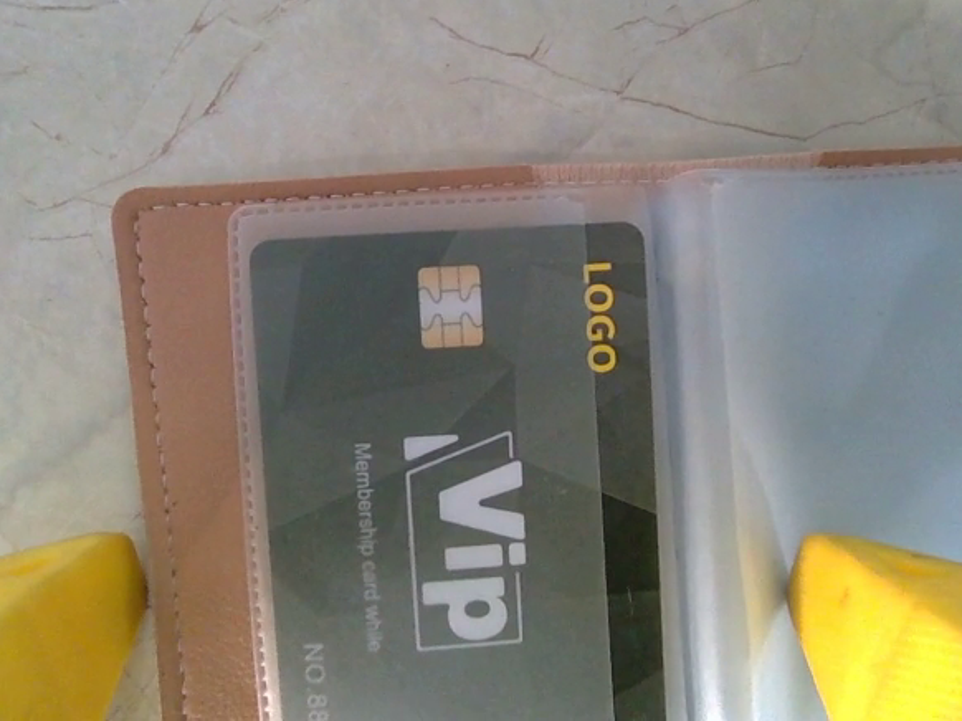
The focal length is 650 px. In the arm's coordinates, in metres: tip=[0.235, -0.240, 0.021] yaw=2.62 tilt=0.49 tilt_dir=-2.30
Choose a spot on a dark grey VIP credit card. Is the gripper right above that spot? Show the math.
Dark grey VIP credit card: at (453, 473)
Spot straight below the gripper: (465, 571)
Error right in the picture ~ -0.003 m
Error up in the picture ~ 0.015 m
Picture right, in the arm's axes = (cos(yaw), sin(yaw)) = (cos(2.62), sin(2.62)) = (-0.867, 0.498)
Picture up, in the arm's axes = (-sin(yaw), cos(yaw)) = (-0.498, -0.867)
Move = error right * picture right + error up * picture up = -0.003 * (-0.867, 0.498) + 0.015 * (-0.498, -0.867) = (-0.005, -0.014) m
New position = tip + move = (0.235, -0.240) + (-0.005, -0.014) = (0.230, -0.254) m
Length of the move = sqrt((-0.005)**2 + (-0.014)**2) = 0.015 m
Lined up (within 0.02 m)? 0.015 < 0.02, so yes
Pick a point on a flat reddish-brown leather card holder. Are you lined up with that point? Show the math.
Flat reddish-brown leather card holder: at (189, 424)
Spot straight below the gripper: (465, 571)
Error right in the picture ~ -0.039 m
Error up in the picture ~ 0.021 m
Picture right, in the arm's axes = (cos(yaw), sin(yaw)) = (cos(2.62), sin(2.62)) = (-0.867, 0.498)
Picture up, in the arm's axes = (-sin(yaw), cos(yaw)) = (-0.498, -0.867)
Move = error right * picture right + error up * picture up = -0.039 * (-0.867, 0.498) + 0.021 * (-0.498, -0.867) = (0.023, -0.038) m
New position = tip + move = (0.235, -0.240) + (0.023, -0.038) = (0.258, -0.278) m
Length of the move = sqrt(0.023**2 + (-0.038)**2) = 0.044 m
Lined up (within 0.02 m)? 0.044 >= 0.02, so no
